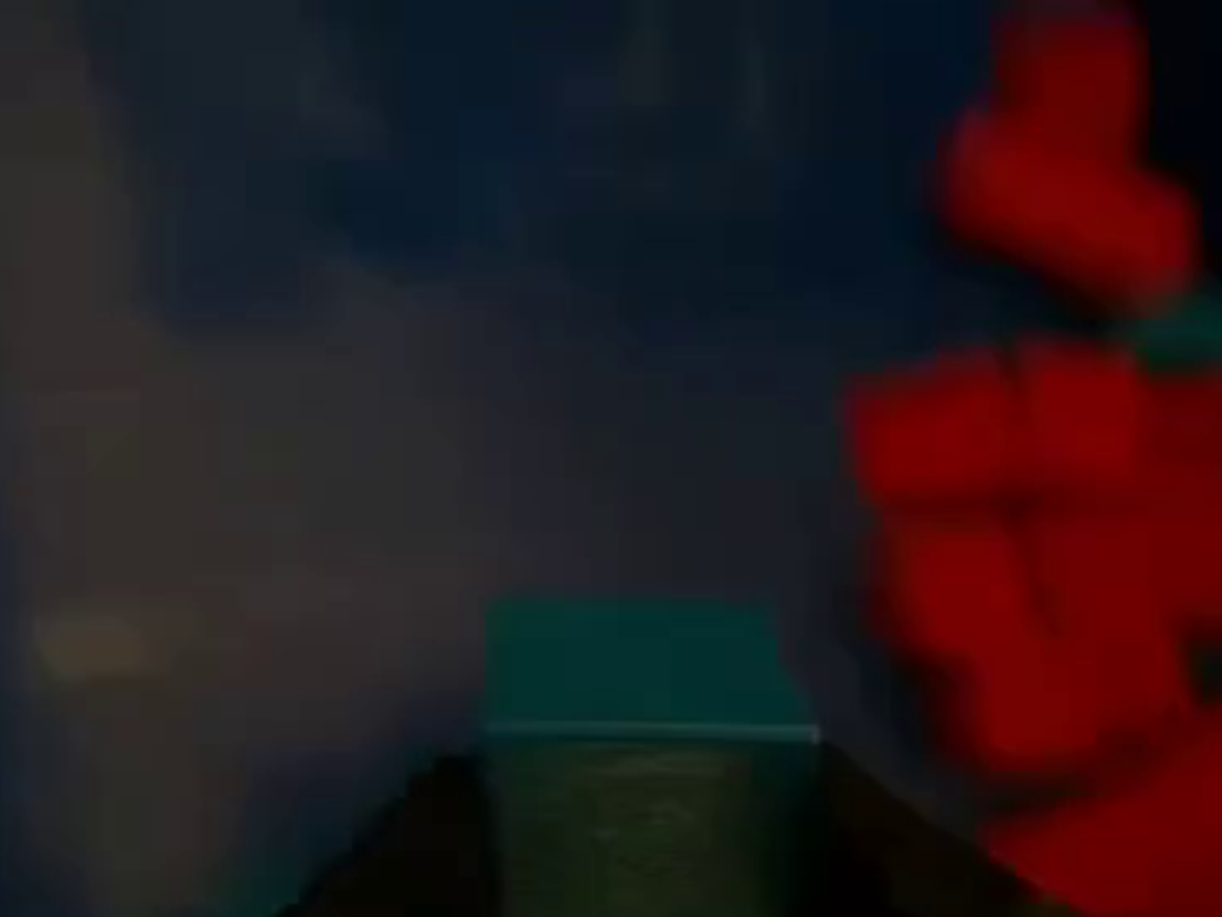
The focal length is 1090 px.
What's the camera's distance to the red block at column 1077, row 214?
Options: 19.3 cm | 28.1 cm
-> 28.1 cm
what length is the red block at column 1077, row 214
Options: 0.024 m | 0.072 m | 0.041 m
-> 0.072 m
